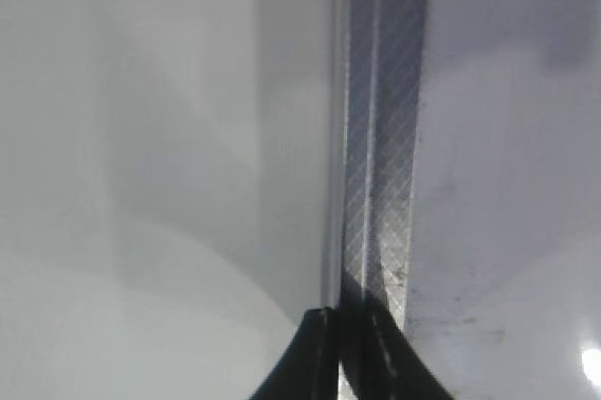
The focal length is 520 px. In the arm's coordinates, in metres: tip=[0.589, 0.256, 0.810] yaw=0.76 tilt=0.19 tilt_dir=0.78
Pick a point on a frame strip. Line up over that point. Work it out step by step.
Frame strip: pixel (381, 132)
Where the gripper would land: (345, 347)
Offset right in the picture ≈ 0.007 m
Offset up in the picture ≈ 0.053 m
Picture right, in the arm's axes = (cos(yaw), sin(yaw)) = (cos(0.76), sin(0.76)) = (0.725, 0.689)
Picture up, in the arm's axes = (-sin(yaw), cos(yaw)) = (-0.689, 0.725)
Move = offset right × picture right + offset up × picture up = 0.007 × (0.725, 0.689) + 0.053 × (-0.689, 0.725) = (-0.031, 0.043) m
New position = tip + move = (0.589, 0.256) + (-0.031, 0.043) = (0.558, 0.299) m
Distance to move = √((-0.031)² + 0.043²) = 0.053 m
Lined up already (within 0.02 m)? 0.053 ≥ 0.02, so no
